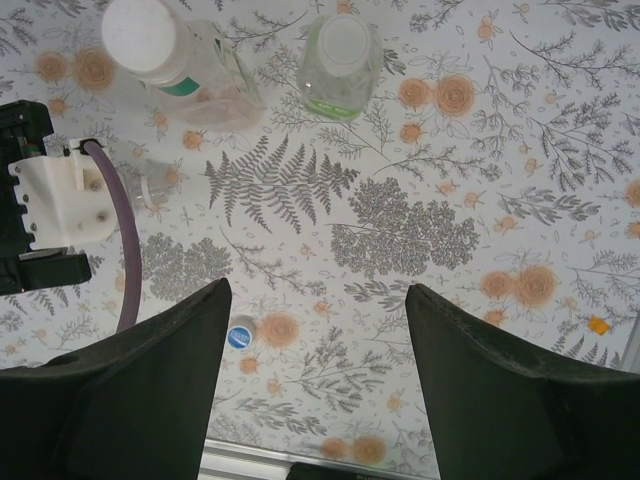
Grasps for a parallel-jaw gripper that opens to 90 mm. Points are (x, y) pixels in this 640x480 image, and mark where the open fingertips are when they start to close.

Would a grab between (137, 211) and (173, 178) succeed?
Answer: Yes

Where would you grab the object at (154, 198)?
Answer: [[154, 162], [156, 219]]

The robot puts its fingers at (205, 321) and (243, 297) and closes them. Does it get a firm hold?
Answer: No

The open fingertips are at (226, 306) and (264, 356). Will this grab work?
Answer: Yes

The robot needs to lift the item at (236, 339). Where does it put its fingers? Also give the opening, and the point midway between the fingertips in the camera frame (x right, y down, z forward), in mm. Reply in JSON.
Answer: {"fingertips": [[226, 332], [263, 334]], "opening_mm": 41, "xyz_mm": [-84, 104, 430]}

